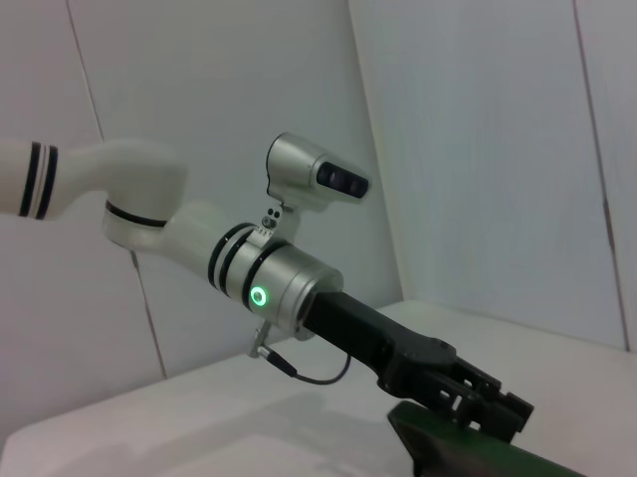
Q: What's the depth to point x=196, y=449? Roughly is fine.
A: Around 56 cm.
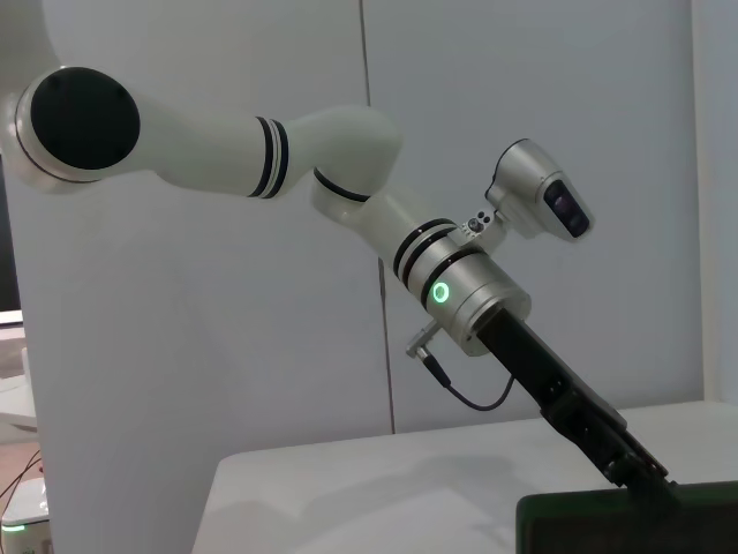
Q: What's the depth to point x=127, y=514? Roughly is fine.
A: Around 71 cm.
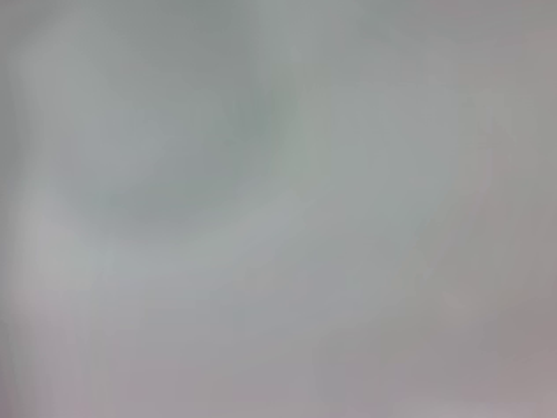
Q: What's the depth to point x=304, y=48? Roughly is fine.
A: Around 32 cm.
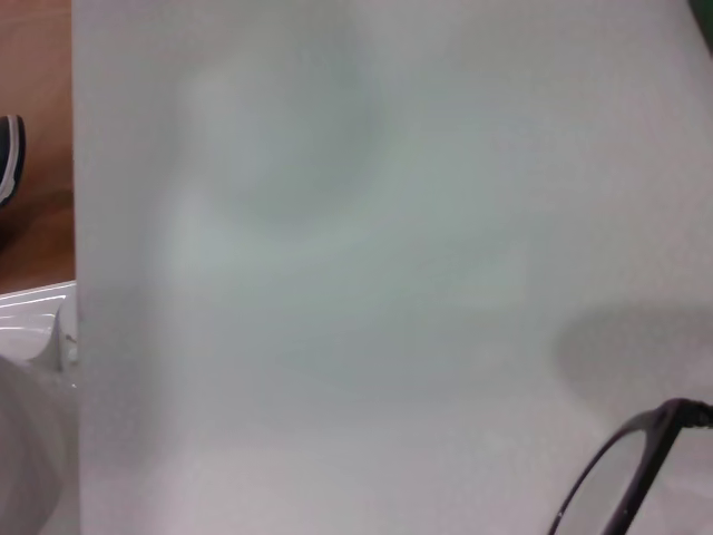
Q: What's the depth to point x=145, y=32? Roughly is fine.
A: Around 30 cm.
